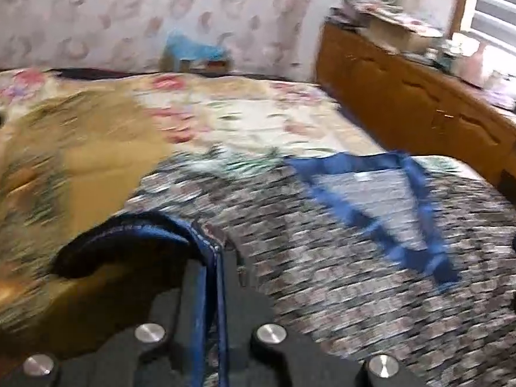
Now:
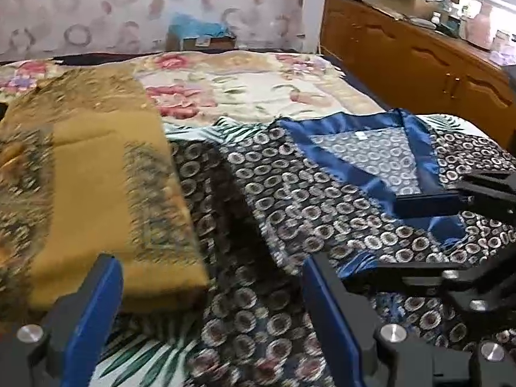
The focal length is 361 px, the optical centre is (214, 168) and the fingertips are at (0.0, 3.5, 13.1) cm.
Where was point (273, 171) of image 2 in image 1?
[280, 211]
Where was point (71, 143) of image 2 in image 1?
[84, 174]
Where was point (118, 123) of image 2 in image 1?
[131, 155]
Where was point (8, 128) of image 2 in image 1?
[15, 149]
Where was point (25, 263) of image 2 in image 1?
[43, 301]
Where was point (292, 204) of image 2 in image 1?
[298, 245]
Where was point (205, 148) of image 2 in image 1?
[213, 183]
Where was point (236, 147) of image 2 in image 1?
[243, 184]
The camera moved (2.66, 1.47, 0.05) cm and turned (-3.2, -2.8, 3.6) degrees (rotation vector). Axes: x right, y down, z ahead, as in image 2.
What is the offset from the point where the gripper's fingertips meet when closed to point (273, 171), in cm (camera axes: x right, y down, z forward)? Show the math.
Match in image 1: (280, 211)
Lens distortion: small
Without the rotation = (280, 211) rotated by (3.2, 2.8, -3.6) degrees = (300, 186)
Shift in x = 300 − 273 = 27 px
Pixels from centre = 300 − 214 = 86 px
Depth = (focal length × move right − pixels from centre × move ahead) ÷ shift = (361 × 2.66 − 86 × 0.05) ÷ 27 = (960.26 − 4.3) ÷ 27 = 955.96 ÷ 27 = 35.4 cm
Right of the camera = (x − centre x) × depth ÷ focal length = (273 − 214) × 35.4 ÷ 361 = 5.8 cm
Down from the camera = (y − centre y) × depth ÷ focal length = (171 − 168) × 35.4 ÷ 361 = 0.3 cm
Offset = (right, down, depth) − fingertips = (5.8, 0.3, 35.4) − (0.0, 3.5, 13.1) = (5.8, -3.2, 22.3) cm
Between the fingers? no
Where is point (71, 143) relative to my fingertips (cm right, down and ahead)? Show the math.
Match in image 1: (84, 174)
Lens distortion: too large to triangulate
Estimated depth ≈ 26.9 cm
Right of the camera ≈ -11.3 cm
Down from the camera ≈ -2.0 cm
Offset = (right, down, depth) − fingertips = (-11.3, -2.0, 26.9) − (0.0, 3.5, 13.1) = (-11.3, -5.5, 13.8) cm
Between the fingers? no
